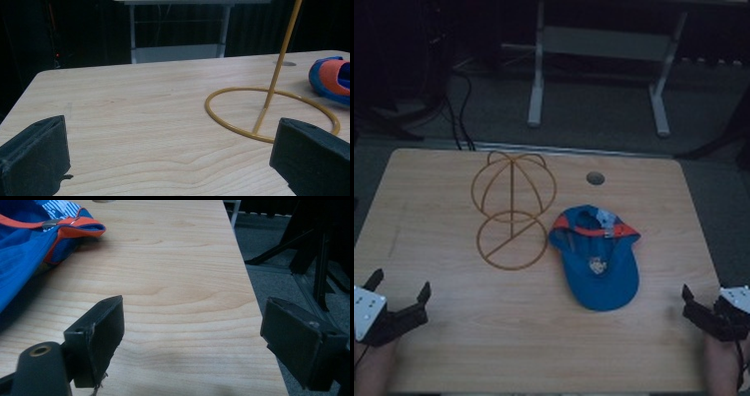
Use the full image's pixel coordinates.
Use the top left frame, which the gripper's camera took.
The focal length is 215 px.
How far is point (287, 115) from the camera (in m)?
0.282
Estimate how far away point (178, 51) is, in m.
1.836
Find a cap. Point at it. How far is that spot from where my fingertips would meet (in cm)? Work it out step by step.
Where the fingertips would meet: at (167, 132), depth ≈ 11.4 cm
Cap: at (337, 79), depth ≈ 29.5 cm
Forward = object depth − fingertip depth = 29.5 − 11.4 = 18.1 cm
Right of the fingertips ≈ 25.2 cm
Down from the fingertips ≈ -6.2 cm
Total distance = √(forward² + right² + down²) = √(18.1² + 25.2² + (-6.2)²) = 31.6 cm
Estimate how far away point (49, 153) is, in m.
0.076
